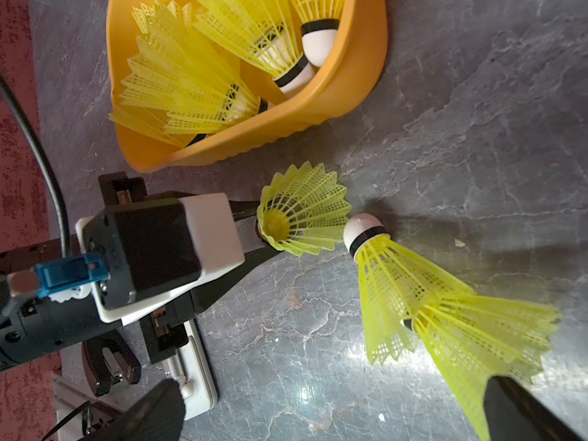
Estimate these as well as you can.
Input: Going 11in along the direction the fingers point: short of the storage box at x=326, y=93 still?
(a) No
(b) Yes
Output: (a) No
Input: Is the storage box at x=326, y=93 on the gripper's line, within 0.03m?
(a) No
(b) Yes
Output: (a) No
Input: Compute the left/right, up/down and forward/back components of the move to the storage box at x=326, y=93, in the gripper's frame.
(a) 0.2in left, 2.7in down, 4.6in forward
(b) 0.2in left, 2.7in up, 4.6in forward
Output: (b) 0.2in left, 2.7in up, 4.6in forward
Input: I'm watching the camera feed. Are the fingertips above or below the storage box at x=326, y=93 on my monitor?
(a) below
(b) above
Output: (a) below
